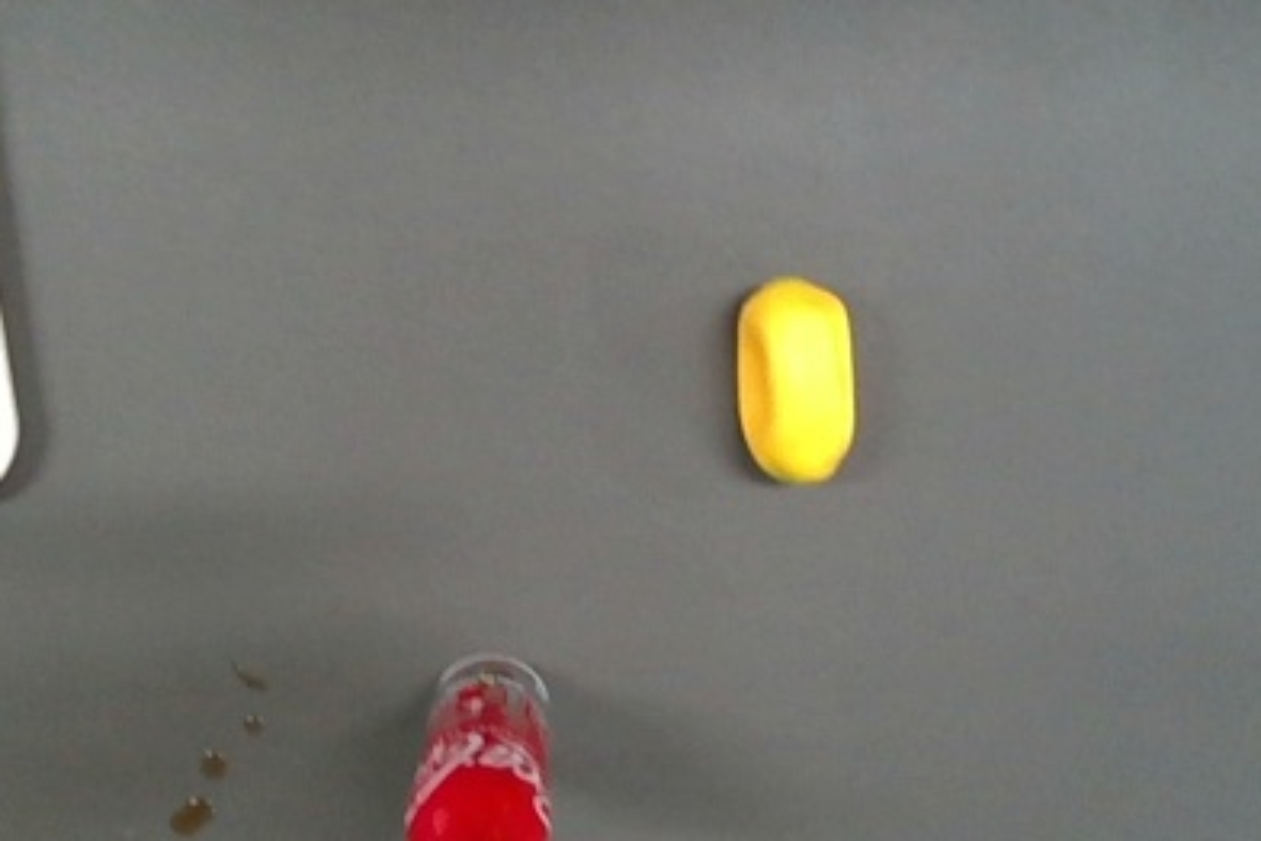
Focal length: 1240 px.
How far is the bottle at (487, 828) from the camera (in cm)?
44.5
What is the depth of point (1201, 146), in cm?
51.0
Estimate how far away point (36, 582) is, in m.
0.53
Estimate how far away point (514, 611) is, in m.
0.54
